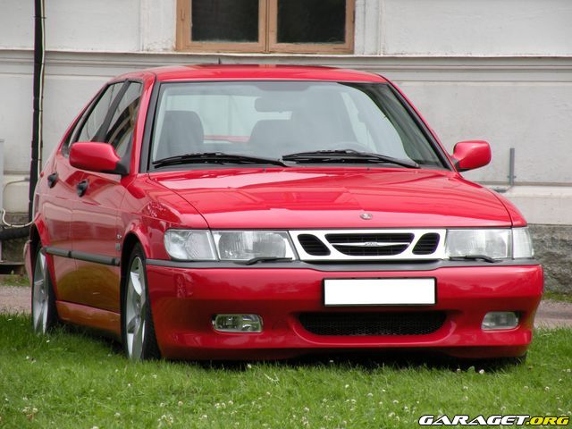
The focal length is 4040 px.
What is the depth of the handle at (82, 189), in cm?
1863.7
